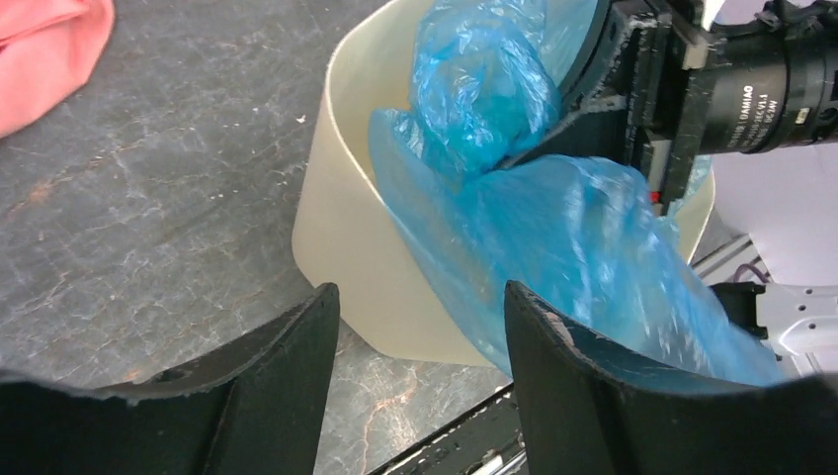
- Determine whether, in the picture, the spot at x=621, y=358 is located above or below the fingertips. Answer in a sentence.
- In the picture, the spot at x=621, y=358 is below the fingertips.
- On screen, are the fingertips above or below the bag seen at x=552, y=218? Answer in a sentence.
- In the image, the fingertips are below the bag seen at x=552, y=218.
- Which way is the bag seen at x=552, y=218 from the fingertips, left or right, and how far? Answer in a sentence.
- The sideways correction needed to align the end effector with the bag seen at x=552, y=218 is 5.5 cm to the right.
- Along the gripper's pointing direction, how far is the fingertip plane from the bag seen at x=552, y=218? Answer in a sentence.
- Along the gripper's pointing direction, the bag seen at x=552, y=218 lies ahead of the fingertips by 3.8 cm.
